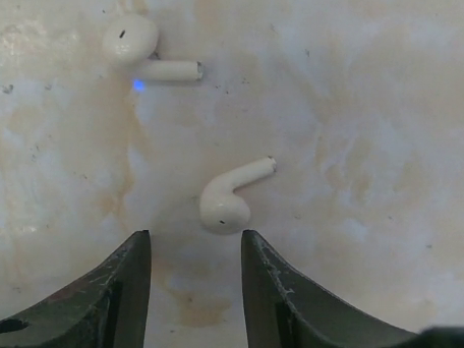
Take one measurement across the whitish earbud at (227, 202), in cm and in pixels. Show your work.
Real span ≈ 2.7 cm
Endpoints: (212, 231), (248, 164)
Span in pixels = sqrt((248 - 212)^2 + (231 - 164)^2) = 76 px
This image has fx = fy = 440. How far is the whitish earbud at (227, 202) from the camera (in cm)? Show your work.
Depth = focal length * real span / span in pixels = 440 * 2.7 / 76 = 15.6 cm
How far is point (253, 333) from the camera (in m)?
0.115
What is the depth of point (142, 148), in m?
0.147
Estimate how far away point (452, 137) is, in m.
0.168
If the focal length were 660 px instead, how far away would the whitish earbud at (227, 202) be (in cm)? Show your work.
Depth = focal length * real span / span in pixels = 660 * 2.7 / 76 = 23.4 cm
